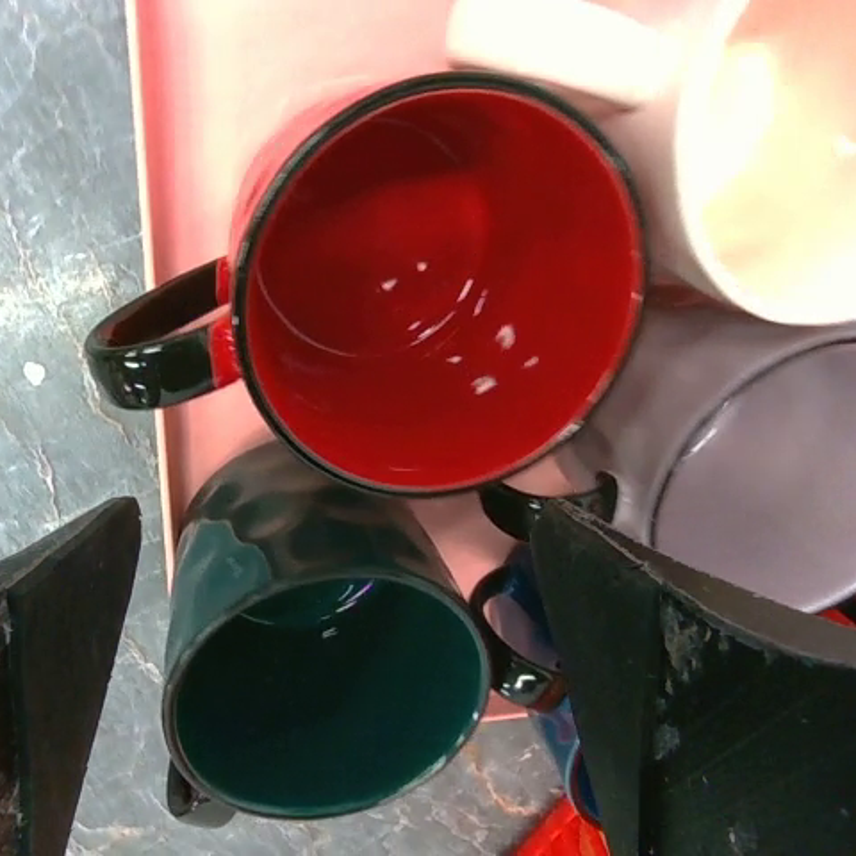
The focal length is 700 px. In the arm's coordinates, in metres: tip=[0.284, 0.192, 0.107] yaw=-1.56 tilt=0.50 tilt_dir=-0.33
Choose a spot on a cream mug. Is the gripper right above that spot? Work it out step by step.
Cream mug: at (760, 116)
Spot straight below the gripper: (326, 494)
Error right in the picture ≈ 0.134 m
Error up in the picture ≈ 0.079 m
Picture right, in the arm's axes = (cos(yaw), sin(yaw)) = (cos(-1.56), sin(-1.56)) = (0.011, -1.000)
Picture up, in the arm's axes = (-sin(yaw), cos(yaw)) = (1.000, 0.011)
Move = error right * picture right + error up * picture up = 0.134 * (0.011, -1.000) + 0.079 * (1.000, 0.011) = (0.080, -0.133) m
Target = tip + move = (0.284, 0.192) + (0.080, -0.133) = (0.364, 0.059) m
Distance to move = sqrt(0.080^2 + (-0.133)^2) = 0.155 m
Lined up (within 0.02 m)? 0.155 >= 0.02, so no
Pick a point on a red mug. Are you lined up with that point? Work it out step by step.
Red mug: at (427, 284)
Spot straight below the gripper: (326, 494)
Error right in the picture ≈ 0.045 m
Error up in the picture ≈ 0.030 m
Picture right, in the arm's axes = (cos(yaw), sin(yaw)) = (cos(-1.56), sin(-1.56)) = (0.011, -1.000)
Picture up, in the arm's axes = (-sin(yaw), cos(yaw)) = (1.000, 0.011)
Move = error right * picture right + error up * picture up = 0.045 * (0.011, -1.000) + 0.030 * (1.000, 0.011) = (0.030, -0.045) m
Target = tip + move = (0.284, 0.192) + (0.030, -0.045) = (0.314, 0.147) m
Distance to move = sqrt(0.030^2 + (-0.045)^2) = 0.054 m
Lined up (within 0.02 m)? 0.054 >= 0.02, so no
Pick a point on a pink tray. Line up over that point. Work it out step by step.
Pink tray: at (222, 70)
Spot straight below the gripper: (326, 494)
Error right in the picture ≈ -0.014 m
Error up in the picture ≈ 0.090 m
Picture right, in the arm's axes = (cos(yaw), sin(yaw)) = (cos(-1.56), sin(-1.56)) = (0.011, -1.000)
Picture up, in the arm's axes = (-sin(yaw), cos(yaw)) = (1.000, 0.011)
Move = error right * picture right + error up * picture up = -0.014 * (0.011, -1.000) + 0.090 * (1.000, 0.011) = (0.090, 0.015) m
Target = tip + move = (0.284, 0.192) + (0.090, 0.015) = (0.374, 0.207) m
Distance to move = sqrt(0.090^2 + 0.015^2) = 0.091 m
Lined up before the move (within 0.02 m)? 0.091 >= 0.02, so no
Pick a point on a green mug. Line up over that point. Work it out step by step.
Green mug: at (332, 664)
Spot straight below the gripper: (326, 494)
Error right in the picture ≈ 0.011 m
Error up in the picture ≈ -0.102 m
Picture right, in the arm's axes = (cos(yaw), sin(yaw)) = (cos(-1.56), sin(-1.56)) = (0.011, -1.000)
Picture up, in the arm's axes = (-sin(yaw), cos(yaw)) = (1.000, 0.011)
Move = error right * picture right + error up * picture up = 0.011 * (0.011, -1.000) + (-0.102) * (1.000, 0.011) = (-0.102, -0.012) m
Target = tip + move = (0.284, 0.192) + (-0.102, -0.012) = (0.182, 0.180) m
Distance to move = sqrt((-0.102)^2 + (-0.012)^2) = 0.103 m
Lined up before the move (within 0.02 m)? 0.103 >= 0.02, so no
